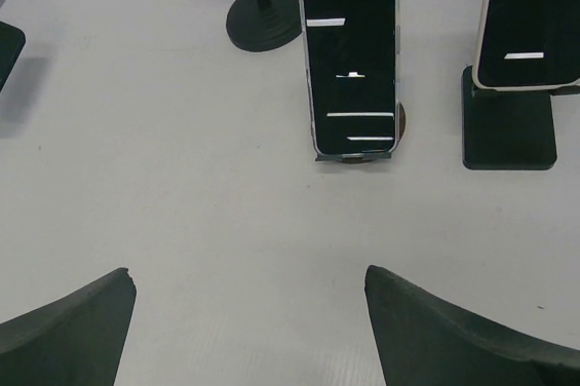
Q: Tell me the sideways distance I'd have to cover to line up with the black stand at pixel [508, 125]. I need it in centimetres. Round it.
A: Right by 23cm
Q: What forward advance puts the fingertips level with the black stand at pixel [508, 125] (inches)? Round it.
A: 8in
